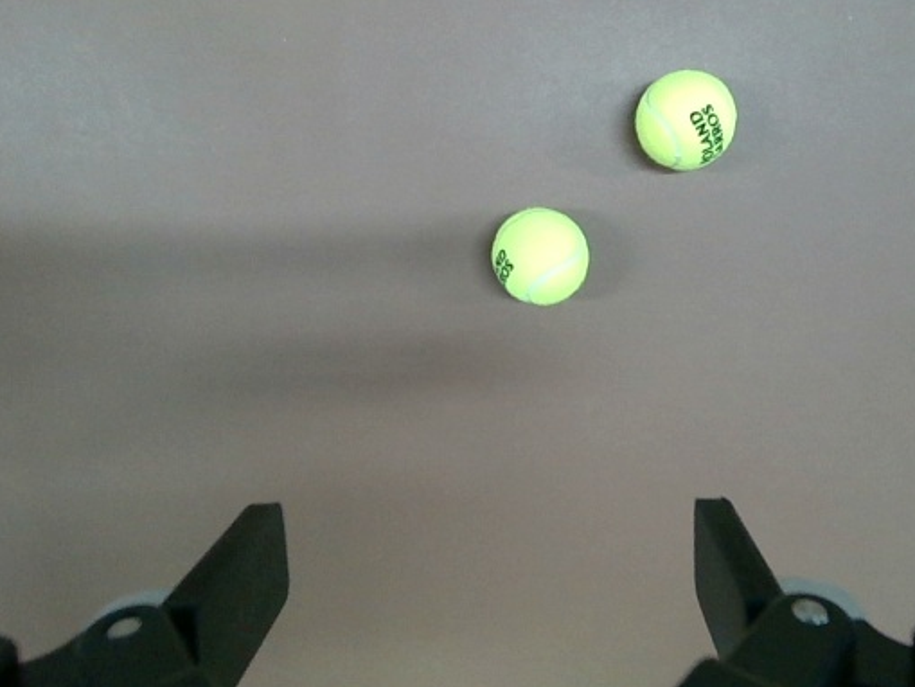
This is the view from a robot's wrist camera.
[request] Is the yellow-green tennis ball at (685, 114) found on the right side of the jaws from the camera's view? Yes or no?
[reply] Yes.
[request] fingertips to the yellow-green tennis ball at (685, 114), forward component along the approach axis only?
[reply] 0.302 m.
